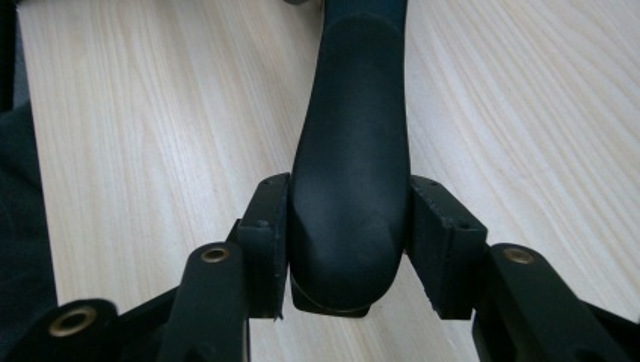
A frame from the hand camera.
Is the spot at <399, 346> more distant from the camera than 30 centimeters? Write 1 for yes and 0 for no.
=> 0
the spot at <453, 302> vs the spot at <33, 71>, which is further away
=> spot at <33, 71>
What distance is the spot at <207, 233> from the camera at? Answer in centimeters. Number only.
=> 18.7
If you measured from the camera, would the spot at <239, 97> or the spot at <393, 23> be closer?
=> spot at <393, 23>
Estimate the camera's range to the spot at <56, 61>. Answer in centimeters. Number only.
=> 22.4
